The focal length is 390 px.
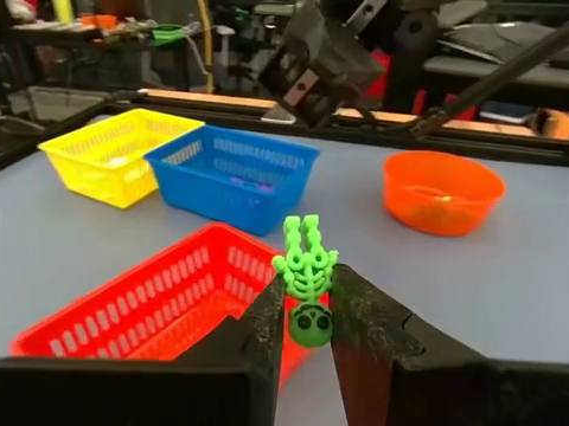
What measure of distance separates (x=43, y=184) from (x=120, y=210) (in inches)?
4.73

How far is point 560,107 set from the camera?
777 millimetres

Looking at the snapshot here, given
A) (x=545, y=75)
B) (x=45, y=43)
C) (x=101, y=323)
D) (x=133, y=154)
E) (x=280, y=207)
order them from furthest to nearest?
1. (x=45, y=43)
2. (x=545, y=75)
3. (x=133, y=154)
4. (x=280, y=207)
5. (x=101, y=323)

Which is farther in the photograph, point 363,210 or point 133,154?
point 133,154

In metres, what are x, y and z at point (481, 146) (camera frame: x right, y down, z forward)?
(0.276, -0.094, 0.559)

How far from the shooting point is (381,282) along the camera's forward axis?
0.329m

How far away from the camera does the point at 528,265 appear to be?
0.360 metres

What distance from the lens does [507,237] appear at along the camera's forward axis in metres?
0.395

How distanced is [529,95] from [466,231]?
1.817 feet

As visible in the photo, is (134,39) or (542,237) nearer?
(542,237)

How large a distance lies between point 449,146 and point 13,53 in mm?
2362

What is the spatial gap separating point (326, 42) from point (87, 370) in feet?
0.617

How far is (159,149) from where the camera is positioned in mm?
393

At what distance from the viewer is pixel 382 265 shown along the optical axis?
347mm

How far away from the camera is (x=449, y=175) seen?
45.3 centimetres

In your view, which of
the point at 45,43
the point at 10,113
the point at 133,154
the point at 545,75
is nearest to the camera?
the point at 133,154

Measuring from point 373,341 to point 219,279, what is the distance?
23.7cm

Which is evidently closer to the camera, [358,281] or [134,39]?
[358,281]

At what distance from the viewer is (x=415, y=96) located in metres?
0.871

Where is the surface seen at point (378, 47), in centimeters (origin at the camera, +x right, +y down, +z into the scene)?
(6.0, -10.6, 25.2)

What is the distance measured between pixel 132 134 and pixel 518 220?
0.471 meters

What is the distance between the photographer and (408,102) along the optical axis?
884 mm

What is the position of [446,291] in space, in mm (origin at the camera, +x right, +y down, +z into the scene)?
(132, 65, 324)
